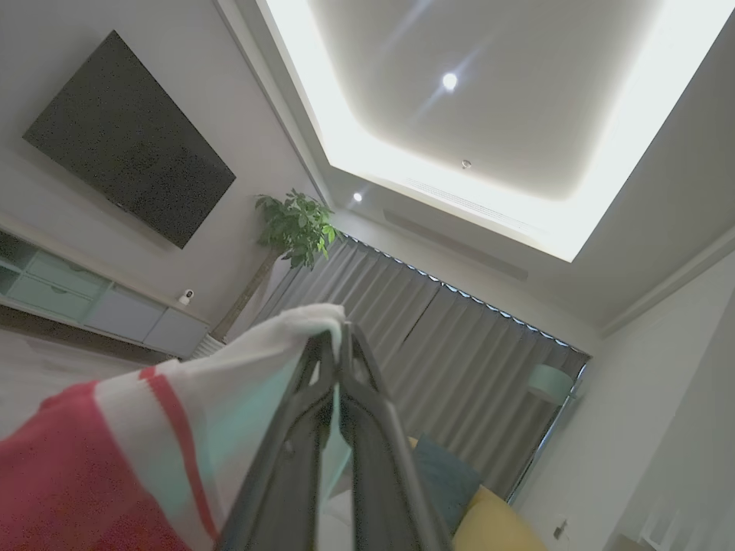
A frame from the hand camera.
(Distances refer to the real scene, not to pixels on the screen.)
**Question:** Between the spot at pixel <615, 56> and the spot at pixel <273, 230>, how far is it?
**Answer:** 2.58 m

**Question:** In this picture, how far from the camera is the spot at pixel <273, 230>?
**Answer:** 3.40 m

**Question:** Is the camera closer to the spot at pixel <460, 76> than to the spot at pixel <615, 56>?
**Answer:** no

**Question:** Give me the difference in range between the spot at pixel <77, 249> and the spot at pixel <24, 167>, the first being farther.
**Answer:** 0.38 m

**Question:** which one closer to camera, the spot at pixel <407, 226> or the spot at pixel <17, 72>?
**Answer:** the spot at pixel <17, 72>

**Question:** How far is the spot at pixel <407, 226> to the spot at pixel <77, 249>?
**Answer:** 2.89 m

